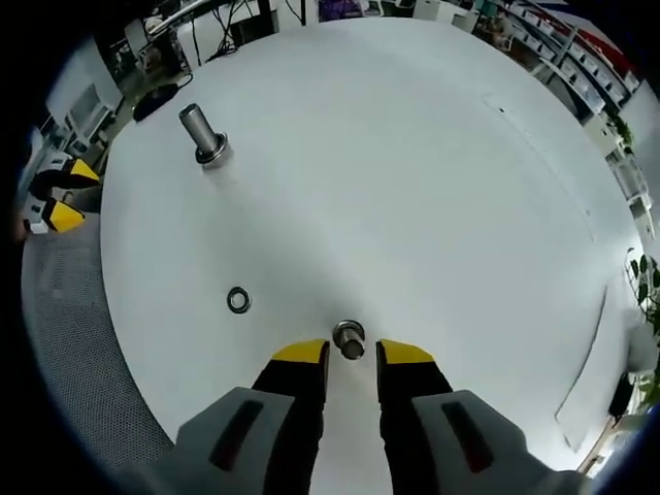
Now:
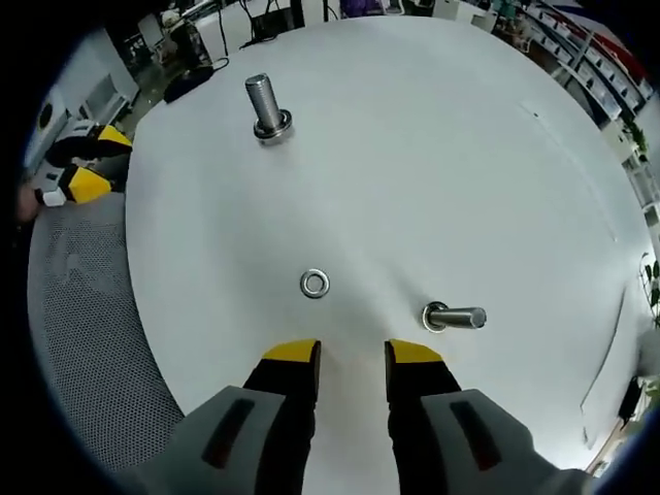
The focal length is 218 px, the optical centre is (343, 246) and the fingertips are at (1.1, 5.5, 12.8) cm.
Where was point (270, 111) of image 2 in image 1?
[206, 137]
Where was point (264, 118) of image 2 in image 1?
[201, 143]
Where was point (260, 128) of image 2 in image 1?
[200, 151]
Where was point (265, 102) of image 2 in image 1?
[200, 129]
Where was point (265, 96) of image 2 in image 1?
[198, 123]
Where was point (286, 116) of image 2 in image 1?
[221, 139]
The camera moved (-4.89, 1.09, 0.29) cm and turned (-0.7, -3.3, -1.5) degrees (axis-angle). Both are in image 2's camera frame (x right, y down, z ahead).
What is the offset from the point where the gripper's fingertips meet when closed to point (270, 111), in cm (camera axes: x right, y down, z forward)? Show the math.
Match in image 1: (206, 137)
Lens distortion: too large to triangulate
Depth by eye ~ 14.9 cm
Right of the camera ~ -6.0 cm
Down from the camera ~ -11.2 cm
From the fingertips = (right, down, depth) - fingertips = (-6.0, -11.2, 14.9) - (1.1, 5.5, 12.8) = (-7.1, -16.7, 2.1) cm
Between the fingers? no
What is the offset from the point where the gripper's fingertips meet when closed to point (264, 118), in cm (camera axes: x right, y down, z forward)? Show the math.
Match in image 1: (201, 143)
Lens distortion: too large to triangulate
Depth by eye ~ 15.4 cm
Right of the camera ~ -6.7 cm
Down from the camera ~ -11.0 cm
From the fingertips = (right, down, depth) - fingertips = (-6.7, -11.0, 15.4) - (1.1, 5.5, 12.8) = (-7.8, -16.5, 2.6) cm
Between the fingers? no
